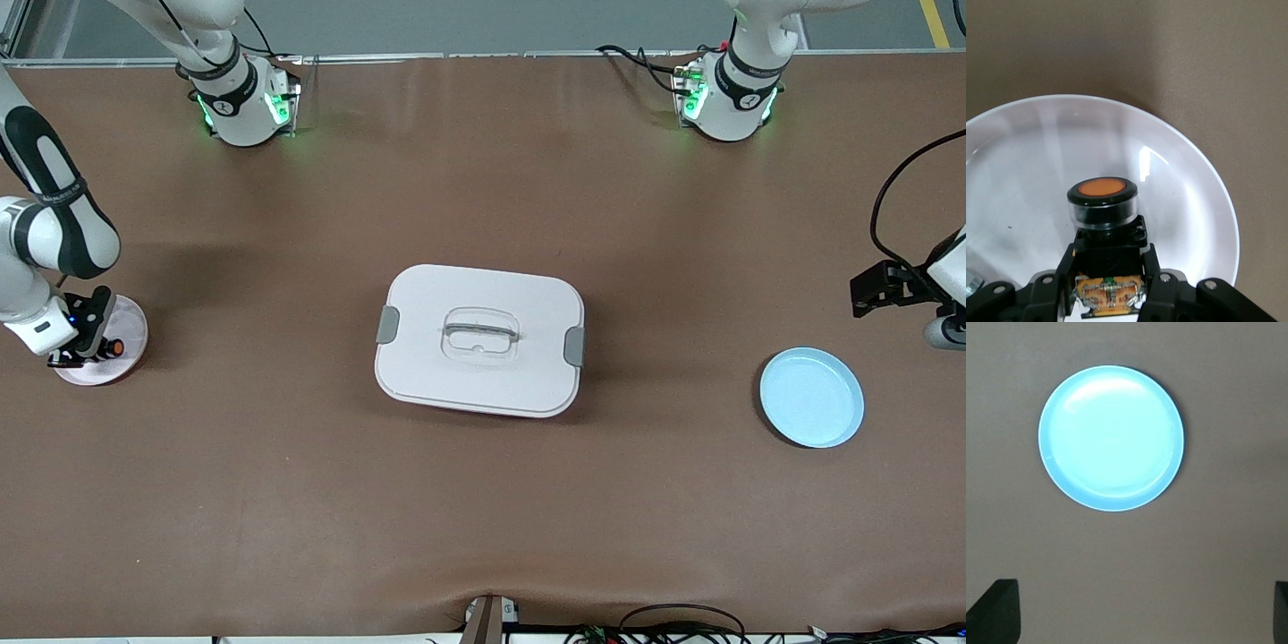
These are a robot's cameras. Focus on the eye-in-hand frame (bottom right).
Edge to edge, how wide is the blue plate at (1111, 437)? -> Approximately 0.187 meters
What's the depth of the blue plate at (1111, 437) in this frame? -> Approximately 0.558 meters
